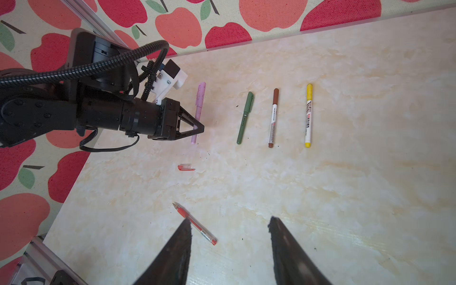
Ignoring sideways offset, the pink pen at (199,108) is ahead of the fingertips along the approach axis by 309 mm.
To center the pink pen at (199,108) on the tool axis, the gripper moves 69 mm left and 31 mm down.
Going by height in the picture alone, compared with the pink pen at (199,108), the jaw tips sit lower.
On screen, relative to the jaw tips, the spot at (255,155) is higher.
